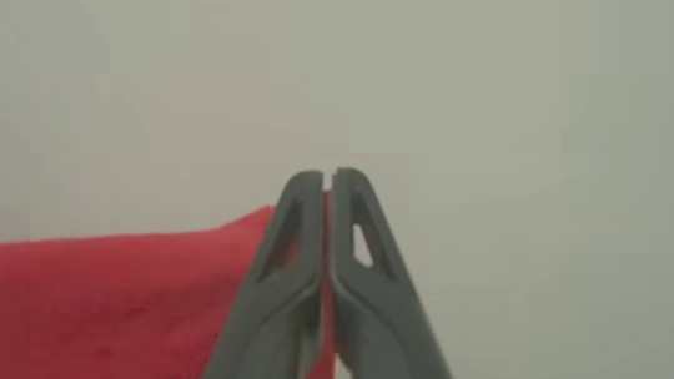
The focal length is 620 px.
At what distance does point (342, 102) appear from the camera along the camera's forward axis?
0.33 metres

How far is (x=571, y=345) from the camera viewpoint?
1.177ft

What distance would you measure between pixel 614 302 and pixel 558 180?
0.08 metres

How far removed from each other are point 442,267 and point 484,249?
0.086 feet

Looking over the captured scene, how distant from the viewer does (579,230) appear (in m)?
0.35

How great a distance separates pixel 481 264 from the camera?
1.150ft

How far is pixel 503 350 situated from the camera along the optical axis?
361 mm

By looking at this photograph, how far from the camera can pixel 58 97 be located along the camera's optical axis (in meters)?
0.34

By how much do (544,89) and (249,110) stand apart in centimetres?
16.5

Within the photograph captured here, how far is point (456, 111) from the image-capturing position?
13.26 inches

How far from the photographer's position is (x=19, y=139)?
34.8 cm

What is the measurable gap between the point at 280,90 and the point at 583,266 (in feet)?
0.65

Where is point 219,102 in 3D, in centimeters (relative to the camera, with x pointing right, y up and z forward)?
(-6.4, 4.8, 33.7)

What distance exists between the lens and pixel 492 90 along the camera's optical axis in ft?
1.11

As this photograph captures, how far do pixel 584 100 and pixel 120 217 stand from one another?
0.27 meters

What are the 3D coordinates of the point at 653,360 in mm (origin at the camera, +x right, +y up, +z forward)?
(187, -101, 359)

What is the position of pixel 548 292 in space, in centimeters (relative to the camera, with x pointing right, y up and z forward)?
(12.2, -5.9, 35.2)

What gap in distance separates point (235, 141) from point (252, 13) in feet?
0.23
